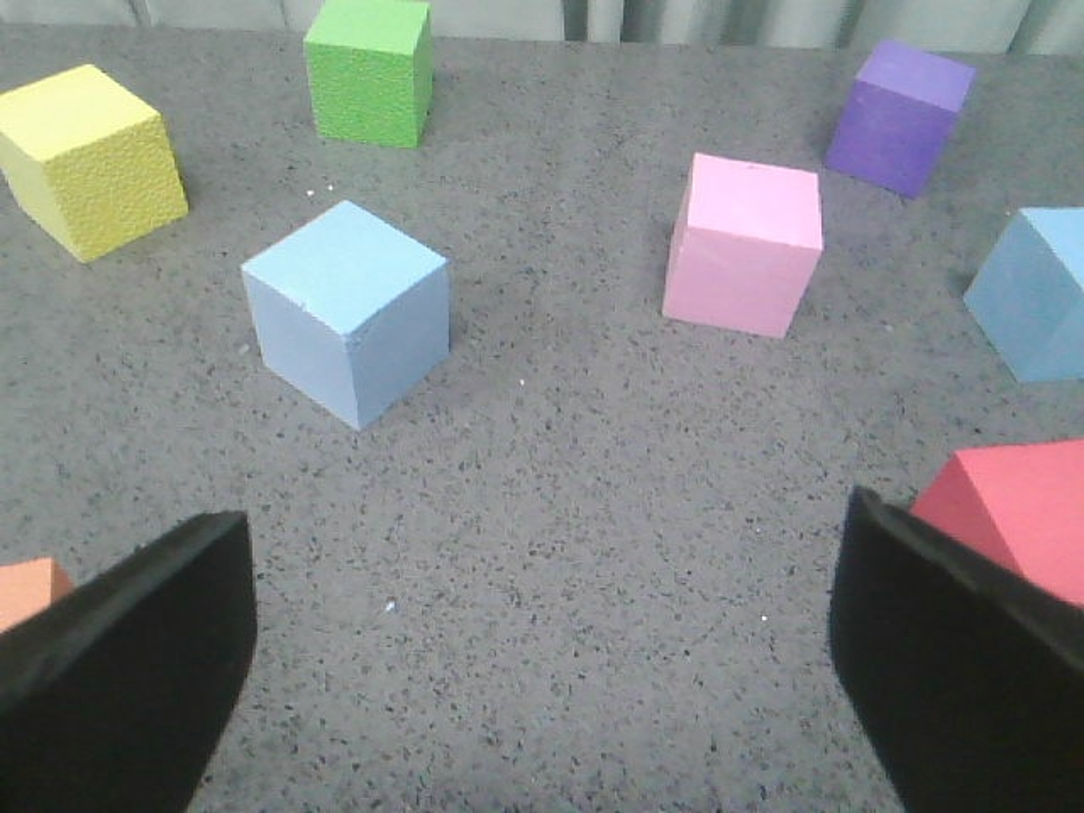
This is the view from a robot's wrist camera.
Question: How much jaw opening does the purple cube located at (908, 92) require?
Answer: approximately 0.059 metres

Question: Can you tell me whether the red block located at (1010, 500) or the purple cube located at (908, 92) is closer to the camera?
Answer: the red block

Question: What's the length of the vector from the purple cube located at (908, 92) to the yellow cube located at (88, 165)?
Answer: approximately 0.431 metres

